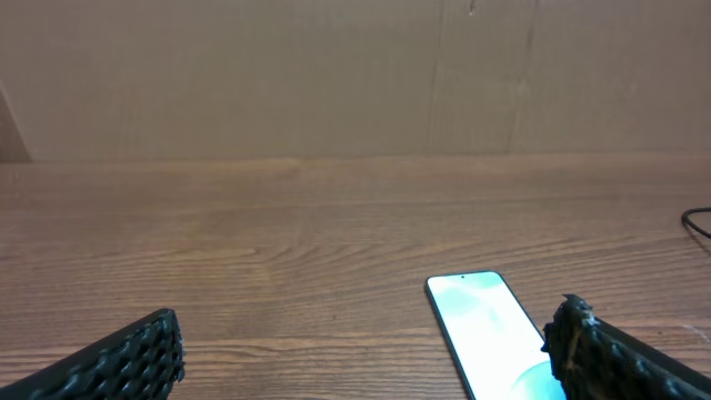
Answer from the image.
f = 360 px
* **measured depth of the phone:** 297 mm
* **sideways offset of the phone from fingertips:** right: 111 mm
